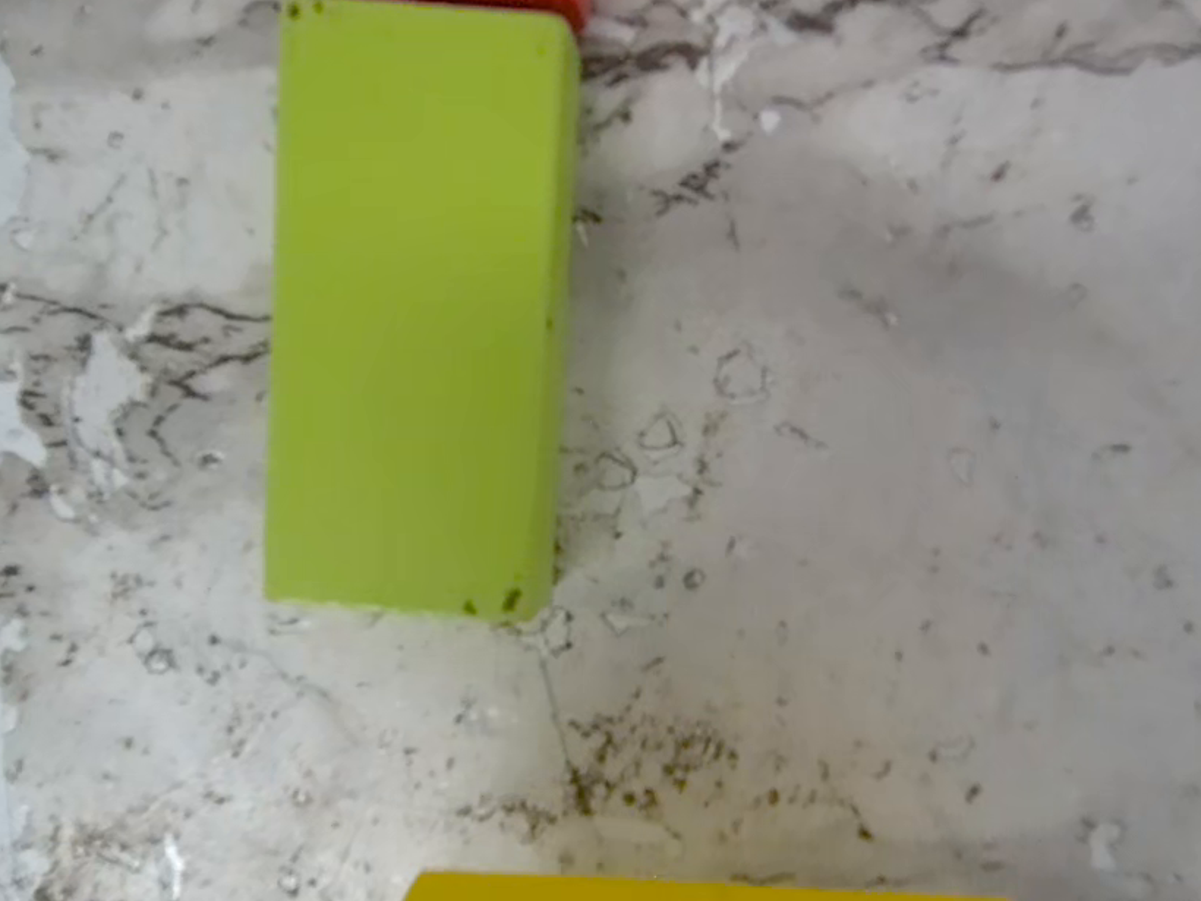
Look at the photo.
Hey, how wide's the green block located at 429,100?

approximately 31 mm

